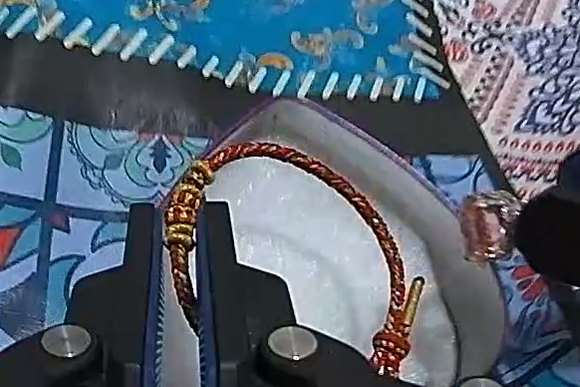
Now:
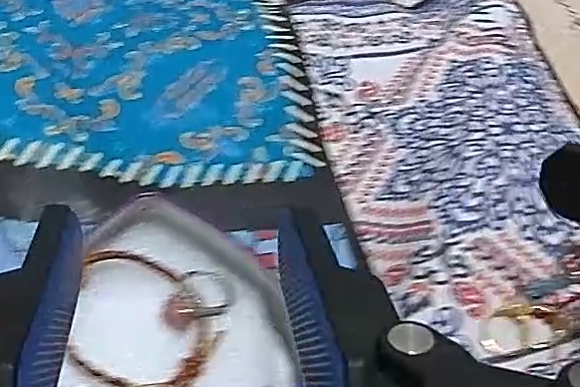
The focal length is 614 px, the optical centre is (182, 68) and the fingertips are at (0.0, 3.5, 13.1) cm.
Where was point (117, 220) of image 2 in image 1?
[241, 133]
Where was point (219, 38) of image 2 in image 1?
out of view
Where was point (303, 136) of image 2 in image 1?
[425, 50]
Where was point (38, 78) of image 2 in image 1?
out of view
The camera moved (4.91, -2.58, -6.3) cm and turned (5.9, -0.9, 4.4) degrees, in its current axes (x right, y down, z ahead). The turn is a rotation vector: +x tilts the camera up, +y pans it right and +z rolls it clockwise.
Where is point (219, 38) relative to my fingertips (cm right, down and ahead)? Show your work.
Same point in image 1: out of view, so can't triangulate
Depth by eye ≈ 37.0 cm
Right of the camera = (x - centre x) * depth / focal length = (219 - 182) * 37.0 / 614 = 2.2 cm
Down from the camera = (y - centre y) * depth / focal length = (38 - 68) * 37.0 / 614 = -1.8 cm
Offset = (right, down, depth) - fingertips = (2.2, -1.8, 37.0) - (0.0, 3.5, 13.1) = (2.2, -5.3, 23.9) cm
Between the fingers? no
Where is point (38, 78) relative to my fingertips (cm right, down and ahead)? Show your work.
Same point in image 1: out of view, so can't triangulate
Depth by eye ≈ 31.5 cm
Right of the camera ≈ -7.6 cm
Down from the camera ≈ 0.5 cm
Offset = (right, down, depth) - fingertips = (-7.6, 0.5, 31.5) - (0.0, 3.5, 13.1) = (-7.6, -3.0, 18.4) cm
Between the fingers? no
